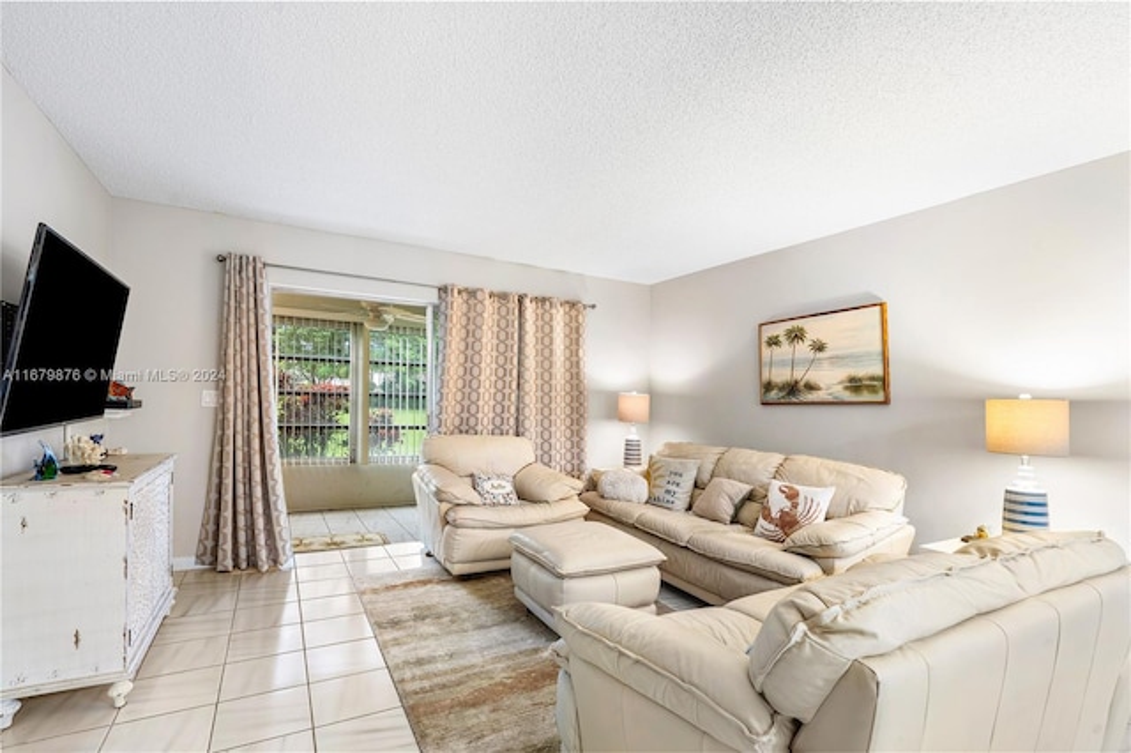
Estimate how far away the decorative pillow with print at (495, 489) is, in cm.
392.2
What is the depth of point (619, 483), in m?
4.016
